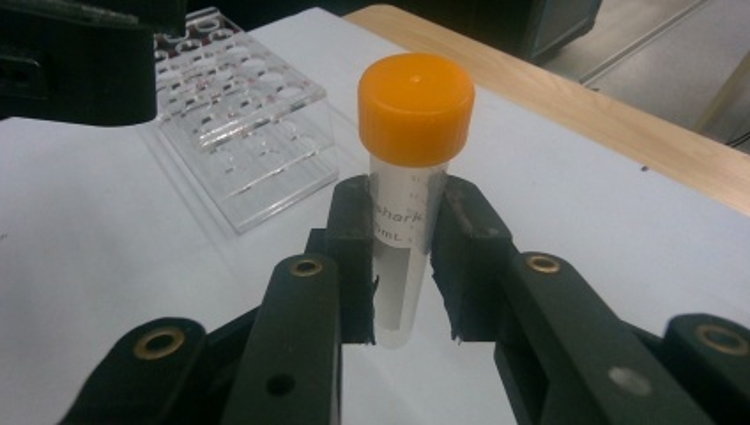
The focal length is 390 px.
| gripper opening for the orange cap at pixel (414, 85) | 1.8 cm. |
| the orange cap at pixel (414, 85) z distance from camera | 6.1 cm. |
